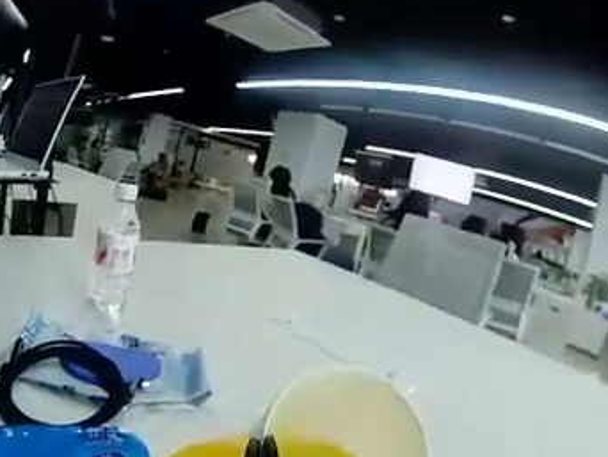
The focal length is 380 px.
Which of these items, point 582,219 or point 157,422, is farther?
point 582,219

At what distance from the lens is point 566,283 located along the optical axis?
405.7 cm

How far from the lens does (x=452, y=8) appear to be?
2.648m

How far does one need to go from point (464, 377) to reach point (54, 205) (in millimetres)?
2214

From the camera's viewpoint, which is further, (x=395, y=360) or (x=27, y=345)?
(x=395, y=360)

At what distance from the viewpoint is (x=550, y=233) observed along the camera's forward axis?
14.125 ft

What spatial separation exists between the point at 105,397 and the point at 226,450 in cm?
25.2

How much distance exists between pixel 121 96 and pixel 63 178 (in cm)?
354.5

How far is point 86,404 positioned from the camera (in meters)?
0.265

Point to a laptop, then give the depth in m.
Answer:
[16,137], 0.832 m

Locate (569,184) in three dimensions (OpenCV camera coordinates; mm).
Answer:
(3720, -714, 4304)

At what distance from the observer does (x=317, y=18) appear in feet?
11.014

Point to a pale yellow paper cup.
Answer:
(349, 432)

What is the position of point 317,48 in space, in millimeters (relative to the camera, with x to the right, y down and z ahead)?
(206, -2147, 4165)

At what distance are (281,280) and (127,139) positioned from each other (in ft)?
17.063

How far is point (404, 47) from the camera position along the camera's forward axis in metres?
3.635

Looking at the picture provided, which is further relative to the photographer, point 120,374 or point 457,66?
point 457,66

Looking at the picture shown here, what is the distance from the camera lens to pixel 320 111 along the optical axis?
5.504m

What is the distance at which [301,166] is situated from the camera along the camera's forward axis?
5.282m
